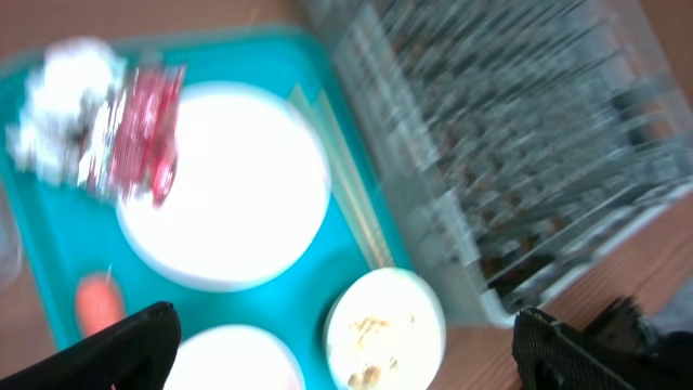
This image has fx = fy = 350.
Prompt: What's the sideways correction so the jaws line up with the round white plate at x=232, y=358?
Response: left: 8.9 cm

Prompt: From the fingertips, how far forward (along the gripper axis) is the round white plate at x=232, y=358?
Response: about 11.7 cm

